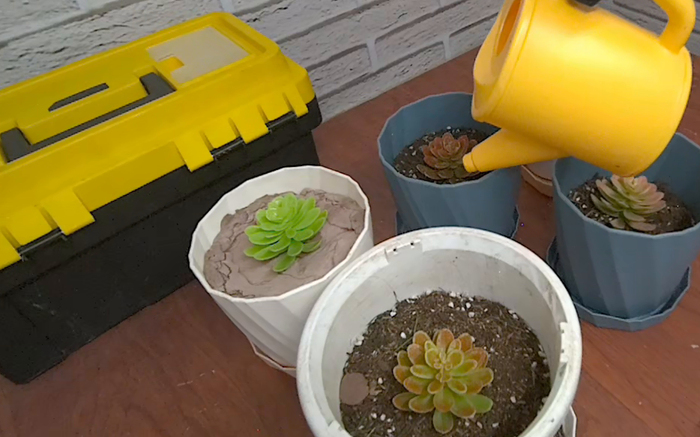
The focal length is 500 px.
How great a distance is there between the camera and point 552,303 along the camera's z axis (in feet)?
0.972

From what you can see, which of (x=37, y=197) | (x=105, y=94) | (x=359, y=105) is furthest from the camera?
(x=359, y=105)

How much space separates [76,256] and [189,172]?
108mm

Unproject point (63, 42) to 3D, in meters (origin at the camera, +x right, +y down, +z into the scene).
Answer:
(-0.278, -0.169, 0.605)

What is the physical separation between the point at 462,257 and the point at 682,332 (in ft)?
0.745

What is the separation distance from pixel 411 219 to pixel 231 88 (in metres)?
0.199

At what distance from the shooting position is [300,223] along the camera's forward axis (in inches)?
16.63

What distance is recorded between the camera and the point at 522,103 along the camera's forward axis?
0.892 feet

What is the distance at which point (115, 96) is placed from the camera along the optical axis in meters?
0.524

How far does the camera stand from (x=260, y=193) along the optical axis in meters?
0.479

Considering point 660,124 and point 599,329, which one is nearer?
point 660,124

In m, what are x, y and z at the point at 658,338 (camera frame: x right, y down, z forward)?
(0.271, 0.102, 0.397)

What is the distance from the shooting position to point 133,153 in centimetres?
48.6

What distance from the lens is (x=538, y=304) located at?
316mm

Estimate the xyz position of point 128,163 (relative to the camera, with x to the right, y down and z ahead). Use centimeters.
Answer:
(-17.5, -4.4, 48.4)

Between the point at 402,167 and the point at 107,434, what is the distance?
32.1cm

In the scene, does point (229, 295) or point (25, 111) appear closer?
point (229, 295)

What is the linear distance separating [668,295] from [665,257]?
68 millimetres

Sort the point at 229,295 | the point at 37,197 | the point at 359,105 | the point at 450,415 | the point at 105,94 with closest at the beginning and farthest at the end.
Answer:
the point at 450,415 → the point at 229,295 → the point at 37,197 → the point at 105,94 → the point at 359,105

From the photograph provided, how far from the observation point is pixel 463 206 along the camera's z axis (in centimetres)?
43.0

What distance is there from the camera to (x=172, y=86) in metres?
0.521

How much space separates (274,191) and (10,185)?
0.602 ft

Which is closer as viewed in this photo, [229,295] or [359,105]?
[229,295]
